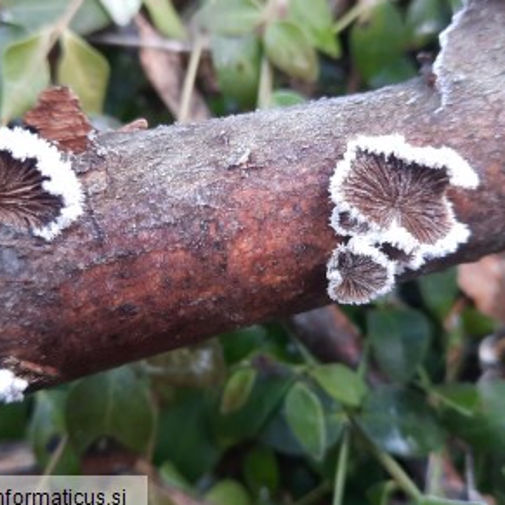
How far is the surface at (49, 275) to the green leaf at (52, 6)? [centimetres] 9.5 cm
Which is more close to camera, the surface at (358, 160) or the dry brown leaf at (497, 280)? The surface at (358, 160)
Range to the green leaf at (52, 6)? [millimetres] 257 mm
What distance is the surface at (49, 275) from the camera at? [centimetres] 17.8 cm
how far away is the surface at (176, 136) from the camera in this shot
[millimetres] 189 mm
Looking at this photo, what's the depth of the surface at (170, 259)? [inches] 7.1 in
